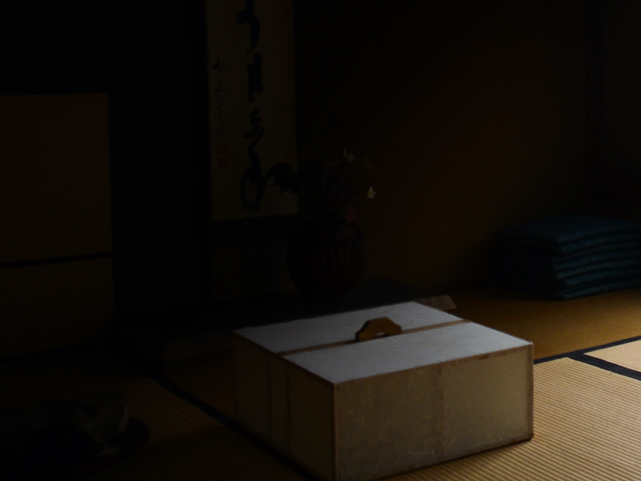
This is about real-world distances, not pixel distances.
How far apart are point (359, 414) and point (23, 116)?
190cm

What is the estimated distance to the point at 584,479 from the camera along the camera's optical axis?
2438 mm

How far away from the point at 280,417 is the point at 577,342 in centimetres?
145

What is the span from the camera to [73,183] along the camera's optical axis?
377cm

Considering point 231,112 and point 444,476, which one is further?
point 231,112

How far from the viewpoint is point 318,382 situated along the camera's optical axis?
8.09ft

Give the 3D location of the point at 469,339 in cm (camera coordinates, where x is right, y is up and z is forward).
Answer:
(43, -28, 276)

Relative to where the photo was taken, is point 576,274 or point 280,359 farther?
point 576,274

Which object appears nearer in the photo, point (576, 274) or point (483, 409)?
point (483, 409)

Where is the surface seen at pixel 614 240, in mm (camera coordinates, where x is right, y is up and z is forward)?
(1420, -3, 4535)

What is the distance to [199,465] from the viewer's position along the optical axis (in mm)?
2670

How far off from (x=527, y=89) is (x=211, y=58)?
5.66 ft

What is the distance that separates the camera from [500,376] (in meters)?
2.65

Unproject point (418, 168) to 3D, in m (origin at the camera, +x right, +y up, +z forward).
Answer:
(0.46, 0.34, 4.49)

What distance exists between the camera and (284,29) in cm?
403

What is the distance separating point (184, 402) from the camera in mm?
3181

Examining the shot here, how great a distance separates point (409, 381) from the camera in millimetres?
2518

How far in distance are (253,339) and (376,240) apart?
167 cm

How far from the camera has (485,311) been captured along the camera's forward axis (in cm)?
422

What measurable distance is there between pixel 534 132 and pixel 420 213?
0.81 m

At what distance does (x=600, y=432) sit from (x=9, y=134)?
2331mm
